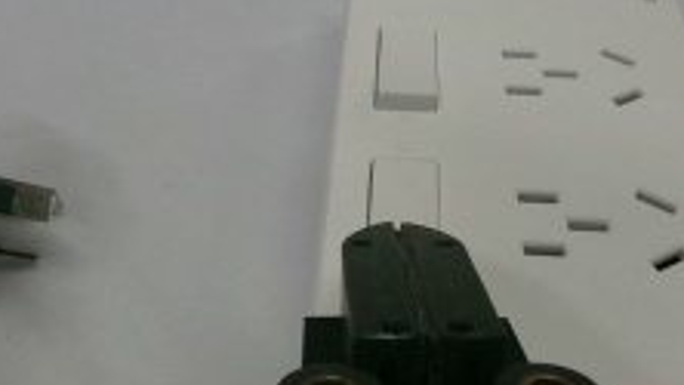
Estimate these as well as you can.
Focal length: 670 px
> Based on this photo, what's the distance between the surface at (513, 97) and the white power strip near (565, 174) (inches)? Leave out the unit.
0.9
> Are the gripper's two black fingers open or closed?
Closed
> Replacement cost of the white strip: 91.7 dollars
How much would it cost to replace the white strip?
Replacing the white strip would cost 91.7 dollars.
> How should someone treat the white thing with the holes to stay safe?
Keep metal objects out of its openings
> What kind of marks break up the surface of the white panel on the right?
Groups of short dark slots
